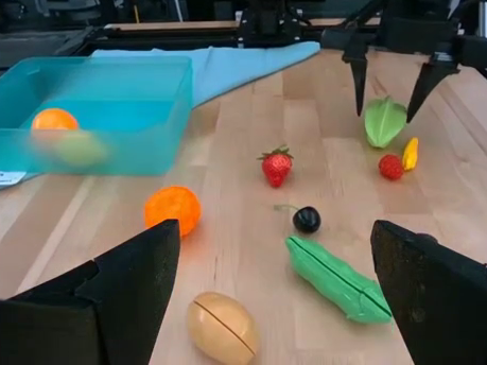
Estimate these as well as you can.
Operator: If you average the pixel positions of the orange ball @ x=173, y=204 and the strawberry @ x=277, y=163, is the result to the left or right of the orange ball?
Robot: Right.
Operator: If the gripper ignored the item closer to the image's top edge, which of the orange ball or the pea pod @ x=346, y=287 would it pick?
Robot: The pea pod.
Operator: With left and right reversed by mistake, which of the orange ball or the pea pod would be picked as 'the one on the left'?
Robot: The pea pod.
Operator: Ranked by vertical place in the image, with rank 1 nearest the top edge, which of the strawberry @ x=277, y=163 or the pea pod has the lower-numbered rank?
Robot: The strawberry.
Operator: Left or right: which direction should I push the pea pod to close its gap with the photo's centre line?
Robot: Left.
